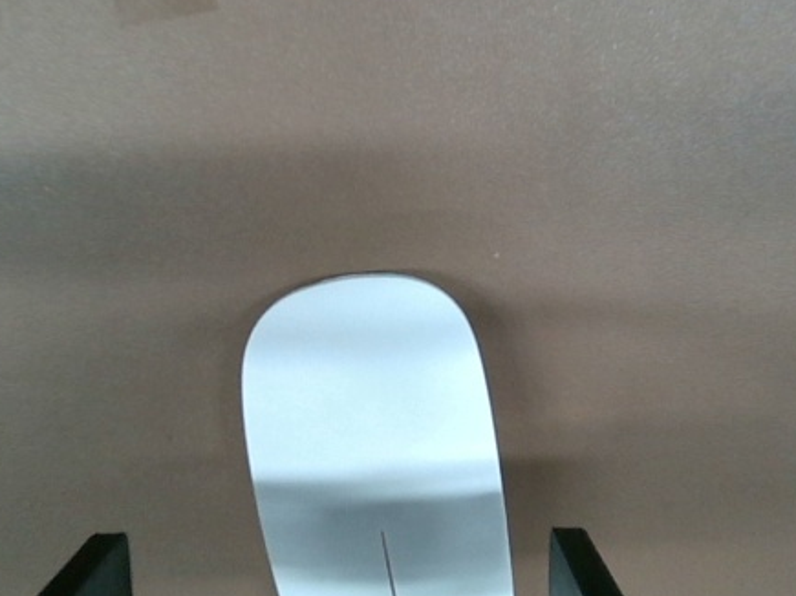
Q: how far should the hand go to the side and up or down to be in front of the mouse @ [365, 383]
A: 5 mm to the right, 38 mm up.
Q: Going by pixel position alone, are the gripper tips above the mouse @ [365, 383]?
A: No.
